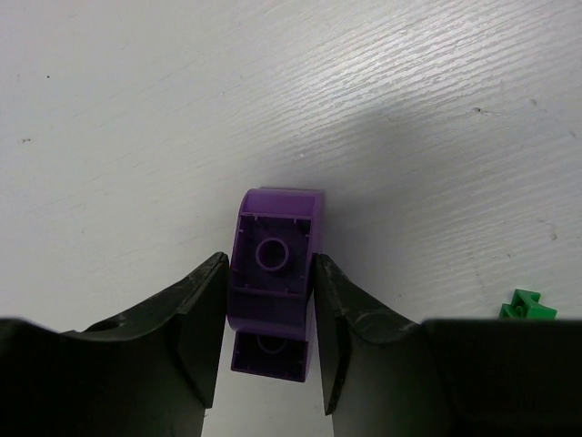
farther from viewpoint the purple brick at x=272, y=273 vs pixel x=107, y=290 = pixel x=107, y=290
depth at pixel x=38, y=308 = 223 millimeters
viewer distance to pixel x=457, y=110 = 139 millimeters
lens-to-pixel x=546, y=301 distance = 151 millimeters
depth to pixel x=55, y=25 = 169 millimeters
viewer distance to pixel x=494, y=82 = 134 millimeters
